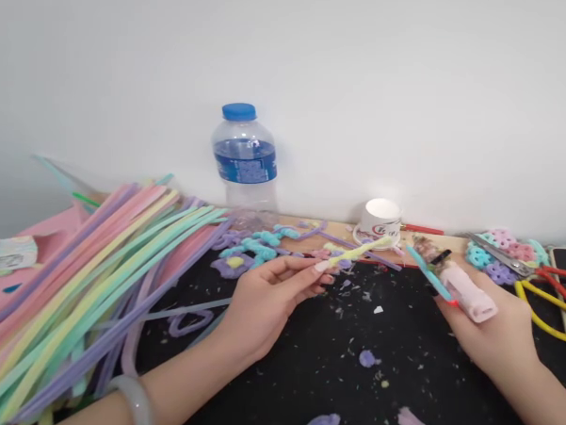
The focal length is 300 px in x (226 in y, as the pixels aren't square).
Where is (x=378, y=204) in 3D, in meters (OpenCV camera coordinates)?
(0.125, -0.012, 0.384)

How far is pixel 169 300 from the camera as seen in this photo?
38.8cm

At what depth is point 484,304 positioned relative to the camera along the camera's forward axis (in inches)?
8.32

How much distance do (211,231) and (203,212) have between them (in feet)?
0.131

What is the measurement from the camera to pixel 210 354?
0.275 meters

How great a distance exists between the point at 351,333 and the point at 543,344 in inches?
8.42

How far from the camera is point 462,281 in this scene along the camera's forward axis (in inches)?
8.89

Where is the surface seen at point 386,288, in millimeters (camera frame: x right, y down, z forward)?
(126, 124, 362)

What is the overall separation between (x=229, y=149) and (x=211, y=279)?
0.203 metres

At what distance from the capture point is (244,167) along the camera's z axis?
34.6 cm

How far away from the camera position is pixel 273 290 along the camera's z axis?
30.2 cm

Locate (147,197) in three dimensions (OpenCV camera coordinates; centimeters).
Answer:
(-16.5, -3.1, 45.3)

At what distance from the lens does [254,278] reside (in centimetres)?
32.2

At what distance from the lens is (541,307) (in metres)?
0.316

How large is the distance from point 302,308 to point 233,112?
0.284 m

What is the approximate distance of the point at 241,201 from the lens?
1.398 ft

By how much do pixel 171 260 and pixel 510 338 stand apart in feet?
1.221

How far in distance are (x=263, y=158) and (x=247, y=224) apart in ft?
0.509
